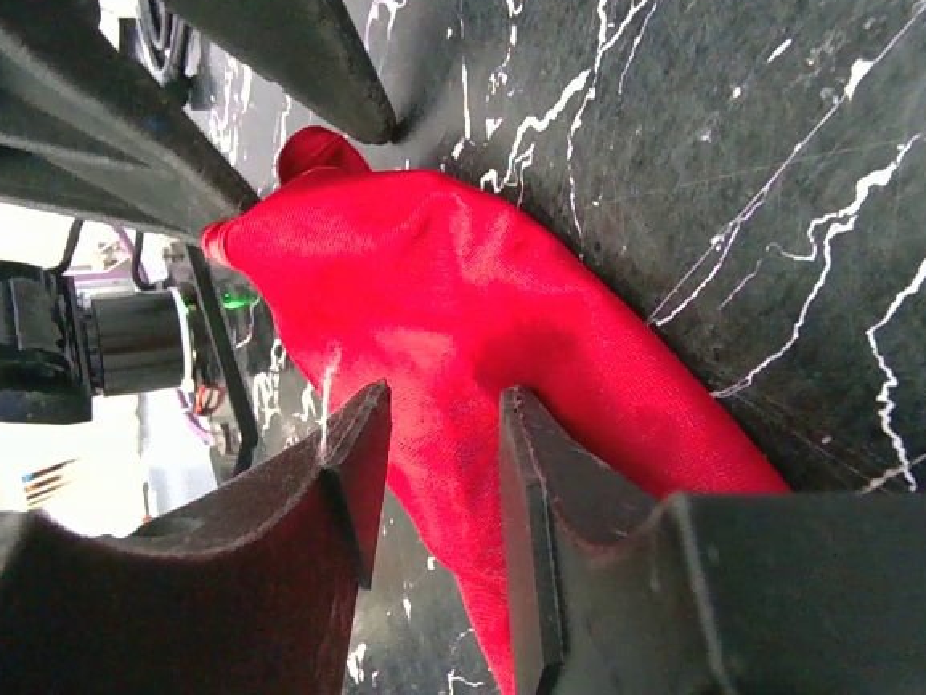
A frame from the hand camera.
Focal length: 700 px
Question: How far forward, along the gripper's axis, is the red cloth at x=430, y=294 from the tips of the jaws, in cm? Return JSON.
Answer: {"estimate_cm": 2.0}

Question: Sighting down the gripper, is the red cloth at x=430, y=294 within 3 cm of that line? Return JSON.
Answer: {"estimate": true}

